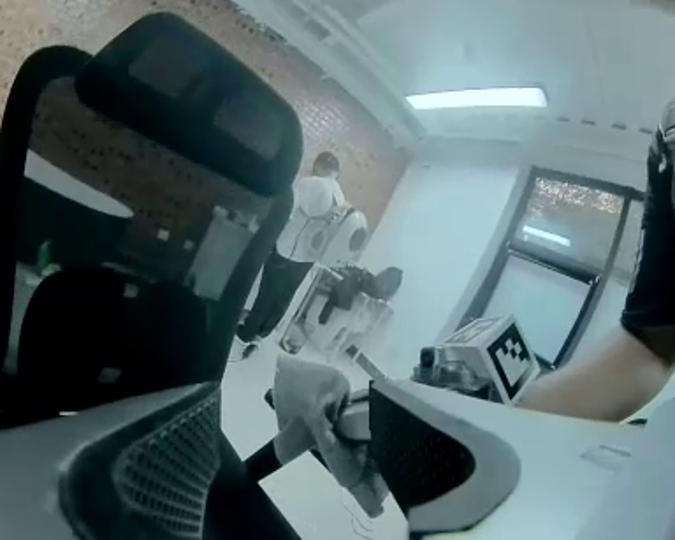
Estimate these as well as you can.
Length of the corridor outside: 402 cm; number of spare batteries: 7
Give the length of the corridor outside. 402 cm
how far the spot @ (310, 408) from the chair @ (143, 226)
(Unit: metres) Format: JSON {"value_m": 0.36}
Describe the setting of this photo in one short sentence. It is an indoor room with a brick wall, white walls and a pale floor.
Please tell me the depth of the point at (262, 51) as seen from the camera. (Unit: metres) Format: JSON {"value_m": 1.84}
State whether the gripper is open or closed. open
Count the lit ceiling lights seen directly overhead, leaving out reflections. one
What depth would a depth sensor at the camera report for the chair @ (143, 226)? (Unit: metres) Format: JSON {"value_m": 0.33}
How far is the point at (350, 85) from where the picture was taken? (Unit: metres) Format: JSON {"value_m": 2.37}
